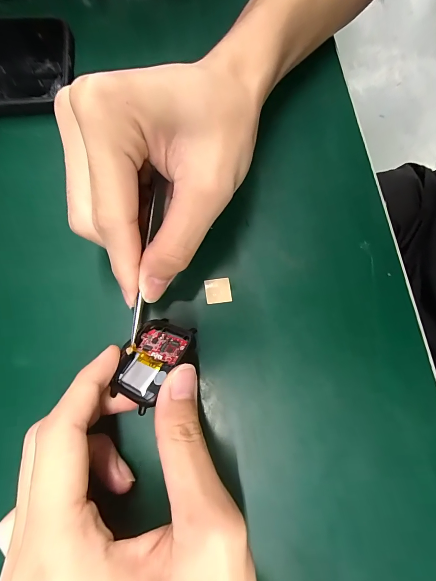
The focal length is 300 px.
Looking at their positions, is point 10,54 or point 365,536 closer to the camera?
point 365,536

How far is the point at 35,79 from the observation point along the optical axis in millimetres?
291

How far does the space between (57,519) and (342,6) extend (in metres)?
0.327

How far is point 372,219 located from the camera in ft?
0.649

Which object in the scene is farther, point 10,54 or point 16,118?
point 10,54

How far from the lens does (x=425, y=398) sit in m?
0.170

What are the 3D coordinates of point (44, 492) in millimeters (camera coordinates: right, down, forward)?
(-60, 70, 104)

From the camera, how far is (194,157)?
0.137 metres

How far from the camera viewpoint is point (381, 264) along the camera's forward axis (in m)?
0.193

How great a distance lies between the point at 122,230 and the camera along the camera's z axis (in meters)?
0.137

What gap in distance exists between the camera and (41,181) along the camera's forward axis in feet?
0.732

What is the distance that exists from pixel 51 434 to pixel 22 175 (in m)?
0.189

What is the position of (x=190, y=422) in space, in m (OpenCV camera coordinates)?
(-0.012, 0.059, 0.133)

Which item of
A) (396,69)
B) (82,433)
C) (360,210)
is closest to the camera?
(82,433)

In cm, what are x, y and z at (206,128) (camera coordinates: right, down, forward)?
(-0.5, -7.5, 13.8)

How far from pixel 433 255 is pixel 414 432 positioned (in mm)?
264

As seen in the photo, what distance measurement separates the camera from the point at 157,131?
0.424 feet

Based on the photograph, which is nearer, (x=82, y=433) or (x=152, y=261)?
(x=82, y=433)

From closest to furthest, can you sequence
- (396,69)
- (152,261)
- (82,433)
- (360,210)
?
(82,433) → (152,261) → (360,210) → (396,69)

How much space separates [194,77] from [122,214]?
73 millimetres

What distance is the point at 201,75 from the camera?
14.1 cm

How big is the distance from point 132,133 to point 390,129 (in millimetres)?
1226
